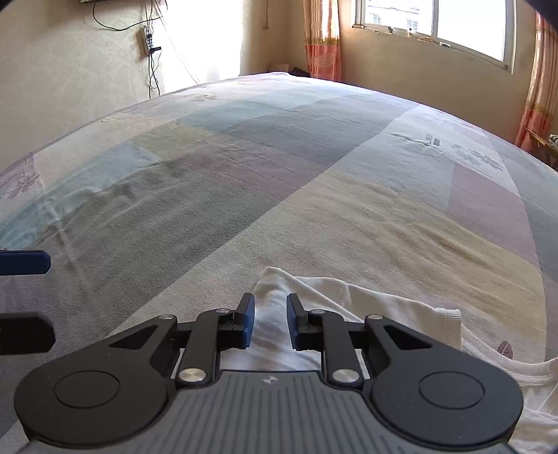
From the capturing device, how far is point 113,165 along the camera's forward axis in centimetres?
38.6

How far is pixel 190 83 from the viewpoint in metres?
1.541

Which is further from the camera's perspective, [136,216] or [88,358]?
[136,216]

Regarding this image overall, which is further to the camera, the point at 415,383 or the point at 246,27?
the point at 246,27

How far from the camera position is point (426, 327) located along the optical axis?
0.554 feet

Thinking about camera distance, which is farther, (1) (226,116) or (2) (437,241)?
(1) (226,116)

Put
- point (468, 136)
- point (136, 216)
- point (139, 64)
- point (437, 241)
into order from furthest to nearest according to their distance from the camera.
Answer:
point (139, 64)
point (468, 136)
point (136, 216)
point (437, 241)

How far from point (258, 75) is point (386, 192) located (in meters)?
1.251

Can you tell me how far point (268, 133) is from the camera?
45.1cm

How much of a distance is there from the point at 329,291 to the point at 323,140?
12.70 inches

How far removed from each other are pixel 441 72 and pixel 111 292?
232.4 cm

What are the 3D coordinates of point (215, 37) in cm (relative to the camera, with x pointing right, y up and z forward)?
(-40.8, 149.4, 146.1)

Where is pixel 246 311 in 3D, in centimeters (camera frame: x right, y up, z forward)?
(-1.0, -2.9, 10.4)

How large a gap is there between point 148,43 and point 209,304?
66.14 inches

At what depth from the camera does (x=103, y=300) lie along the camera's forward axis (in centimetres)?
18.9

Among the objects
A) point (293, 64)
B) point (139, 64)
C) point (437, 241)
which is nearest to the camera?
point (437, 241)

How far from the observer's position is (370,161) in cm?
37.2

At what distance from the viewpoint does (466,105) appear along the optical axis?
138.0cm

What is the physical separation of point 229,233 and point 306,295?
0.368ft

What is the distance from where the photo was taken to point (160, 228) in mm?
258

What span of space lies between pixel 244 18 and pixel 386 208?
219.0cm

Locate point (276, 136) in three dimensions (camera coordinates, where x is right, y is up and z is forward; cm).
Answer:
(1.2, 18.8, 44.4)

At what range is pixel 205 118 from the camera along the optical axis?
538 mm
